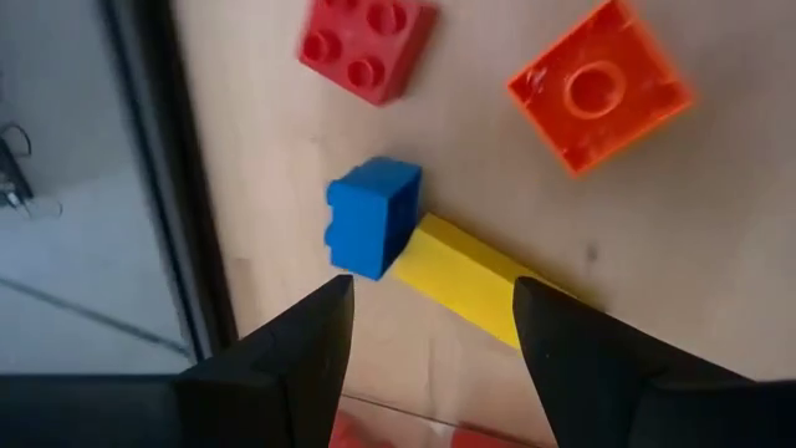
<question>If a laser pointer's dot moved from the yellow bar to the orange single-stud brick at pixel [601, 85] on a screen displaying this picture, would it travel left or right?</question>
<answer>right</answer>
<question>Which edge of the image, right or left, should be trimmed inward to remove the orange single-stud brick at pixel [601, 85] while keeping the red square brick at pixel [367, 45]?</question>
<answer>right</answer>
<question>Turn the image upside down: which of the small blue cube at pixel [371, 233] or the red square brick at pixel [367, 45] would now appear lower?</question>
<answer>the red square brick</answer>
